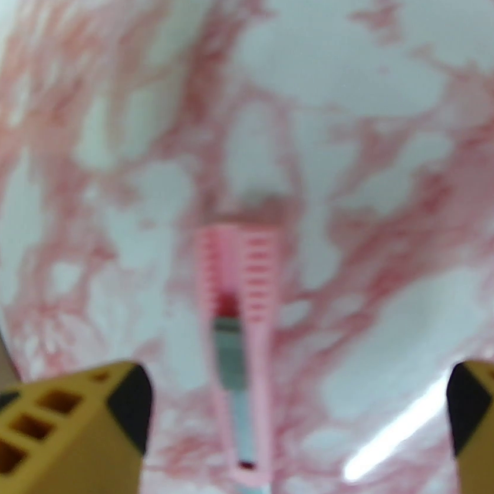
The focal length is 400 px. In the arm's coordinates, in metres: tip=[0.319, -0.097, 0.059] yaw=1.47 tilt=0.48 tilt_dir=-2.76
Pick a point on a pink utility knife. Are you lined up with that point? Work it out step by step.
Pink utility knife: at (237, 257)
Going straight down, the gripper lands at: (341, 314)
Error right in the picture ≈ -0.040 m
Error up in the picture ≈ 0.022 m
Picture right, in the arm's axes = (cos(yaw), sin(yaw)) = (cos(1.47), sin(1.47)) = (0.101, 0.995)
Picture up, in the arm's axes = (-sin(yaw), cos(yaw)) = (-0.995, 0.101)
Move = error right × picture right + error up × picture up = -0.040 × (0.101, 0.995) + 0.022 × (-0.995, 0.101) = (-0.026, -0.038) m
New position = tip + move = (0.319, -0.097) + (-0.026, -0.038) = (0.293, -0.135) m
Distance to move = √((-0.026)² + (-0.038)²) = 0.046 m
Lined up (within 0.02 m)? 0.046 ≥ 0.02, so no
